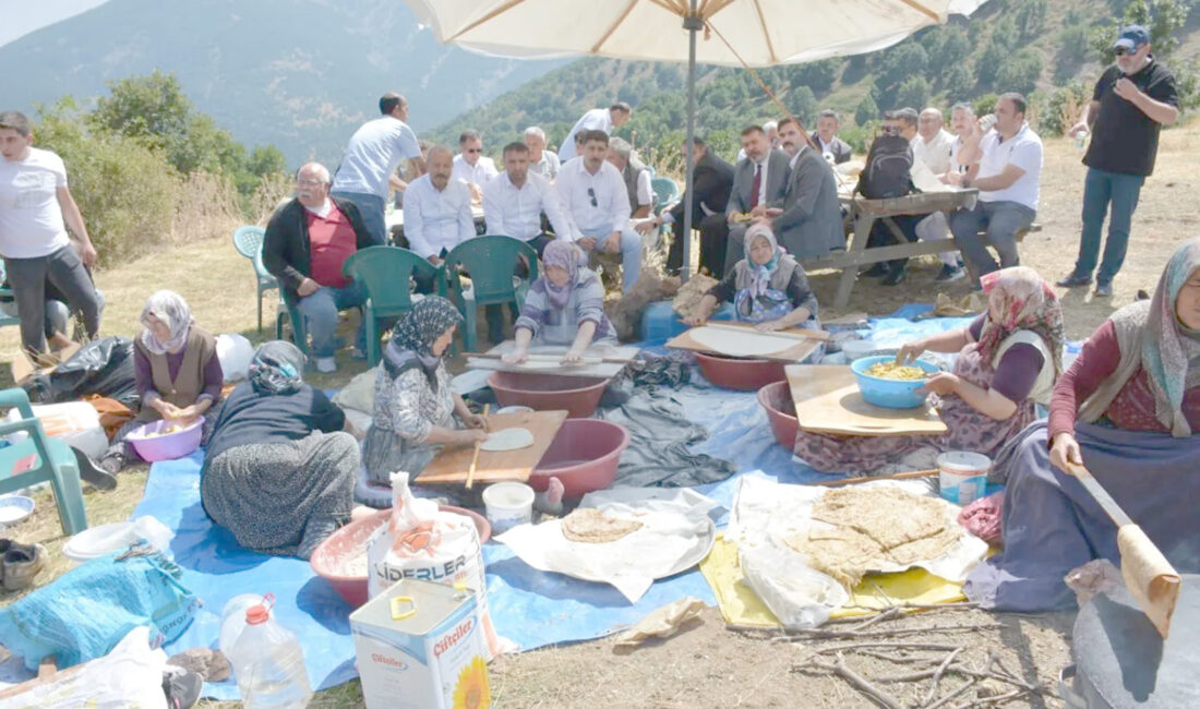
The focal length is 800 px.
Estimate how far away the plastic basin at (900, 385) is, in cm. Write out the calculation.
Edges: (853, 361), (937, 372)
True span ~ 37.7 cm
Span in the image = sqrt((937 - 853)**2 + (372 - 361)**2) = 85 px
Distance from the camera = focal length * true span / span in the image = 800 * 37.7 / 85 = 354.8 cm
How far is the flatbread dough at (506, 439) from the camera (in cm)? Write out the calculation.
Edges: (480, 444), (534, 439)
True span ~ 24.1 cm
Span in the image = sqrt((534 - 480)**2 + (444 - 439)**2) = 54 px
Distance from the camera = focal length * true span / span in the image = 800 * 24.1 / 54 = 357.0 cm
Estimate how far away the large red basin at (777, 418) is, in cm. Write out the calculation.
Edges: (772, 382), (789, 450)
True span ~ 35.7 cm
Span in the image = sqrt((789 - 772)**2 + (450 - 382)**2) = 70 px
Distance from the camera = focal length * true span / span in the image = 800 * 35.7 / 70 = 408.0 cm
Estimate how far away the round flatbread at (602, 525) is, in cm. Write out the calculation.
Edges: (561, 525), (642, 525)
True span ~ 32.6 cm
Span in the image = 642 - 561 = 81 px
Distance from the camera = focal length * true span / span in the image = 800 * 32.6 / 81 = 322.0 cm
